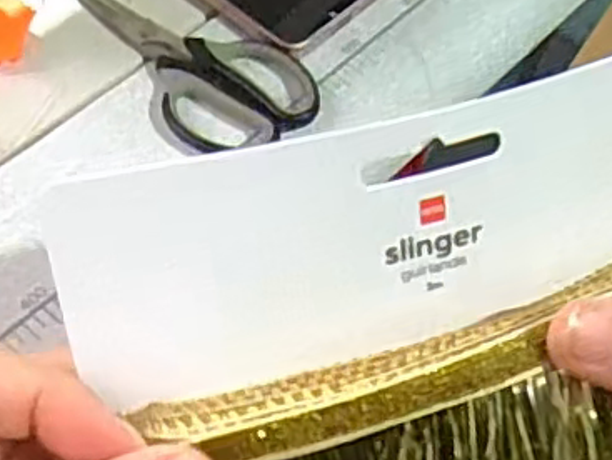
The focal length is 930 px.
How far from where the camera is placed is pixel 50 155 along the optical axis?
15.98 inches

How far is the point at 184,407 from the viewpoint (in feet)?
0.647

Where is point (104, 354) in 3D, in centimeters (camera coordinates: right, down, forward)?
(-4.3, 2.6, 19.5)

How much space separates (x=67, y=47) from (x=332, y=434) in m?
0.304

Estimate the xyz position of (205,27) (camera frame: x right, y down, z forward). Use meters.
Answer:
(-0.049, -0.099, 0.456)

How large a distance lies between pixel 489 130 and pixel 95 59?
28.3cm

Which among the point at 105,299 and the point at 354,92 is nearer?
the point at 105,299

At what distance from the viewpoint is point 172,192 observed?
188 millimetres

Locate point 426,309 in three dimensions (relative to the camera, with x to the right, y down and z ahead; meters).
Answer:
(0.027, 0.018, 0.212)

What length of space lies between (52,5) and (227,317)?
0.308 meters

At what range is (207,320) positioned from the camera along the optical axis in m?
0.198

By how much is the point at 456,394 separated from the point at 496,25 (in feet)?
1.072

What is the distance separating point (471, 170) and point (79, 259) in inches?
3.34

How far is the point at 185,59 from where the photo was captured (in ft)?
1.435

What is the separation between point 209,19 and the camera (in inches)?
18.24

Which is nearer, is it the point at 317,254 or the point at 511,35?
the point at 317,254

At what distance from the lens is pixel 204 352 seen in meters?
0.200

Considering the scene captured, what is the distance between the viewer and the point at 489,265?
0.702 ft

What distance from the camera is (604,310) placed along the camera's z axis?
8.13 inches

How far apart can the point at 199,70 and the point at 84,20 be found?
2.64 inches
